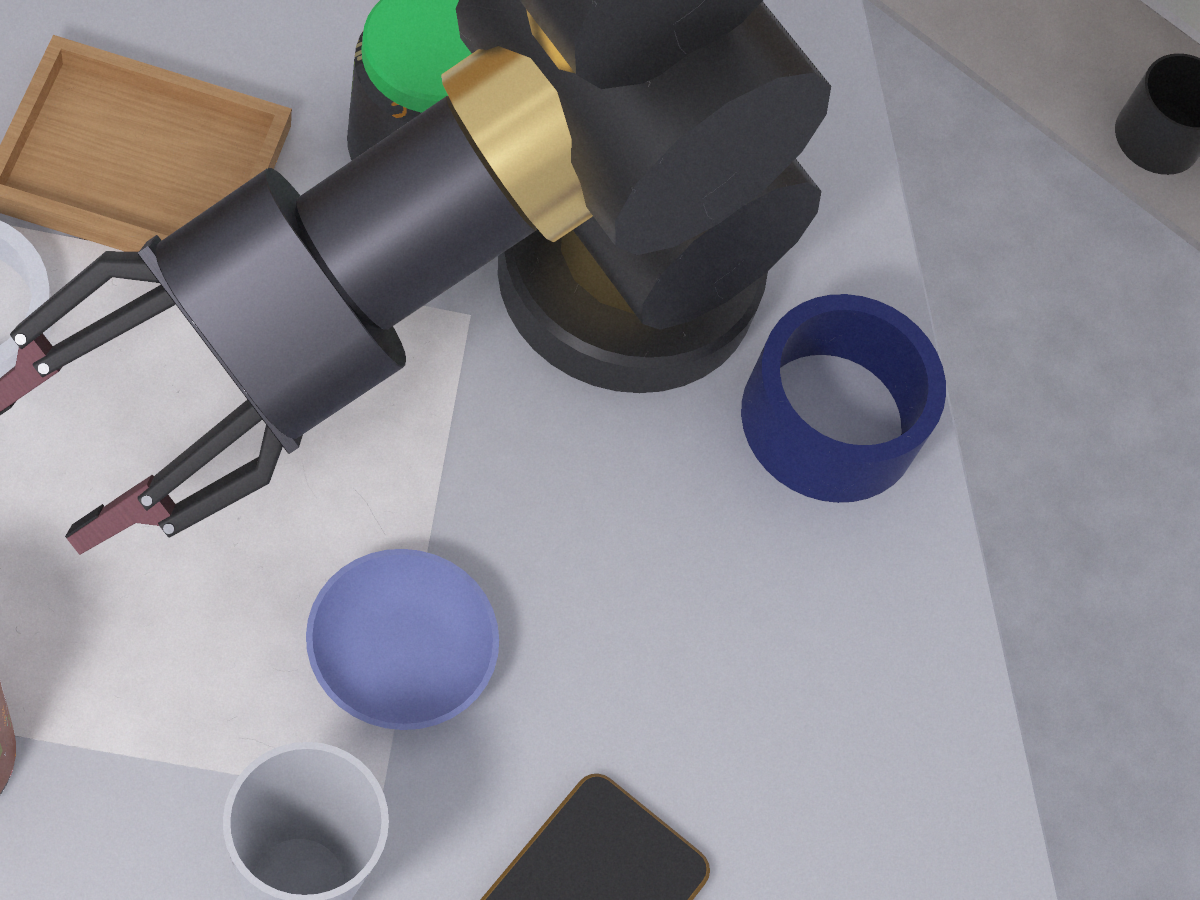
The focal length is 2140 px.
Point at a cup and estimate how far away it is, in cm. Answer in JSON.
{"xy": [305, 824], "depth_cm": 95.0}
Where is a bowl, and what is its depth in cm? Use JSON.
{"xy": [402, 639], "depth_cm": 101.3}
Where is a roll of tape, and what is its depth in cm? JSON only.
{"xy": [868, 347], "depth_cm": 110.8}
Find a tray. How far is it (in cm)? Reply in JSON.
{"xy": [129, 146], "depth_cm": 110.8}
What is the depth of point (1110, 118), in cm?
217.2
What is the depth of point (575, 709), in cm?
101.6
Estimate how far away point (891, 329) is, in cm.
108.5
